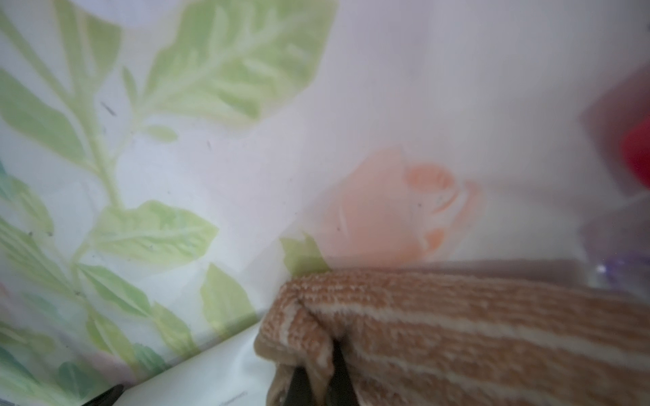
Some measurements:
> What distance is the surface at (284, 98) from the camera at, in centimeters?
Around 6.2cm
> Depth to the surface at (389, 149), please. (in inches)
Around 2.5in
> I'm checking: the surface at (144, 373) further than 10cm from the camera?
Yep
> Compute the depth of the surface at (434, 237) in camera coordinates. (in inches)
Around 2.8in
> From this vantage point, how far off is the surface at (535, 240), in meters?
Around 0.066m
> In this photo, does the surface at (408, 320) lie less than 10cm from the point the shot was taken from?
Yep
